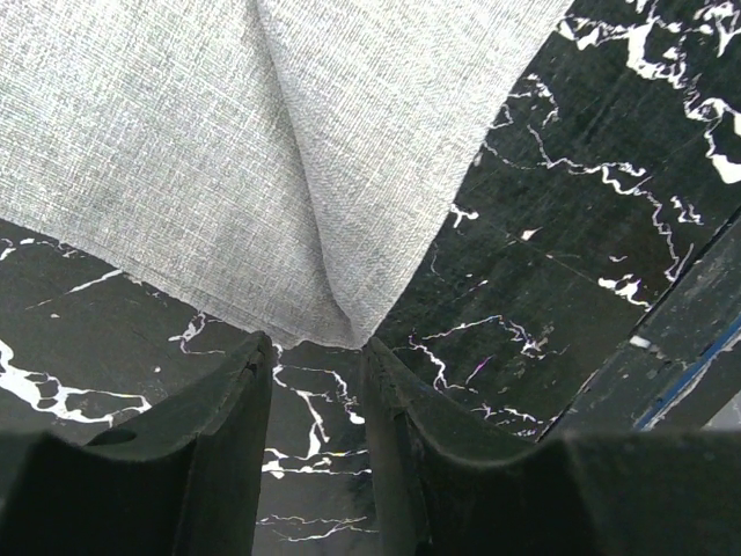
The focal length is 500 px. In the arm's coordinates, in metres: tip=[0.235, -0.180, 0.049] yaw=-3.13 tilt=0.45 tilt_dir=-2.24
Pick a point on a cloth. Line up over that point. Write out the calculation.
Cloth: pixel (230, 139)
Spot straight below the gripper: (289, 288)
Offset right in the picture ≈ -0.015 m
Offset up in the picture ≈ 0.052 m
Picture right, in the arm's axes = (cos(yaw), sin(yaw)) = (cos(-3.13), sin(-3.13)) = (-1.000, -0.012)
Picture up, in the arm's axes = (-sin(yaw), cos(yaw)) = (0.012, -1.000)
Move = offset right × picture right + offset up × picture up = -0.015 × (-1.000, -0.012) + 0.052 × (0.012, -1.000) = (0.016, -0.052) m
Target = tip + move = (0.235, -0.180) + (0.016, -0.052) = (0.251, -0.232) m
Length of the move = √(0.016² + (-0.052)²) = 0.054 m
Lined up before moving (within 0.02 m)? 0.054 ≥ 0.02, so no
